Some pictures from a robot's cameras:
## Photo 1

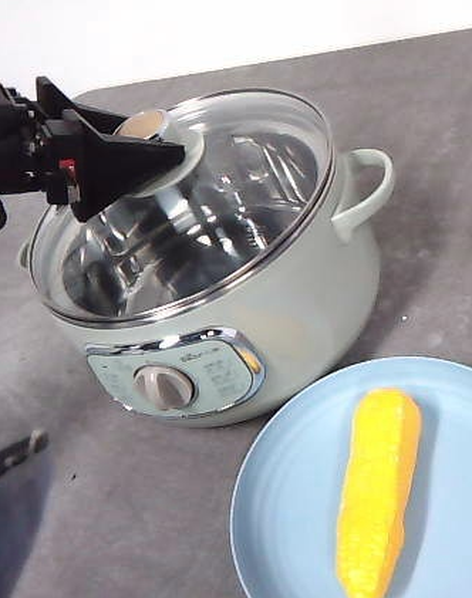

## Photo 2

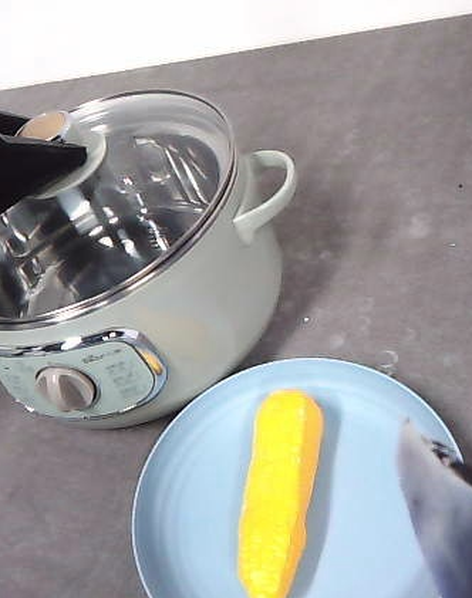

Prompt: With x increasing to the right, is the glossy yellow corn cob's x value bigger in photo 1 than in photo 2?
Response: yes

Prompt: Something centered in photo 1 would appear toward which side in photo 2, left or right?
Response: left

